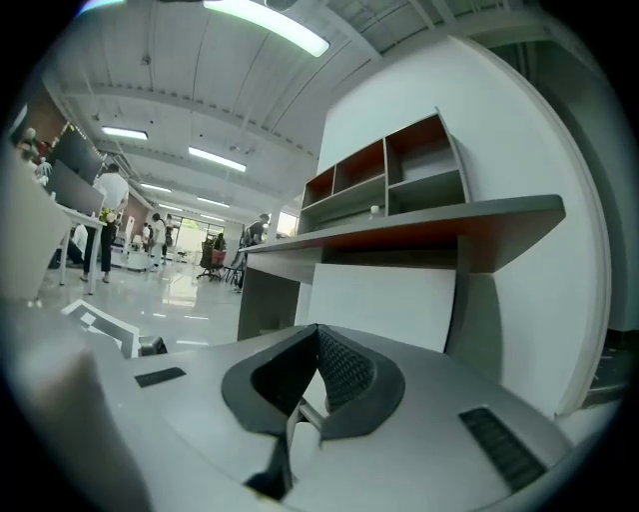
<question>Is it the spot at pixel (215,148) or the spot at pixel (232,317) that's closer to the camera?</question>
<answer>spot at pixel (232,317)</answer>
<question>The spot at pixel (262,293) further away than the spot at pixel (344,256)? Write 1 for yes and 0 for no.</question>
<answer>1</answer>
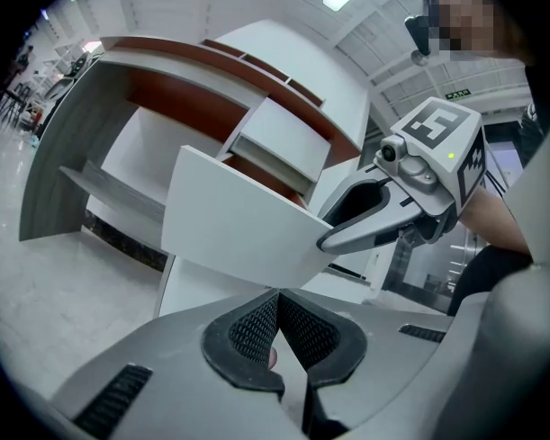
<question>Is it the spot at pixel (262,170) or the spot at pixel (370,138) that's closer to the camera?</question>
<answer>spot at pixel (262,170)</answer>
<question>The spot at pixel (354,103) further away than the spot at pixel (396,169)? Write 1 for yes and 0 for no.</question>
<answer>1</answer>
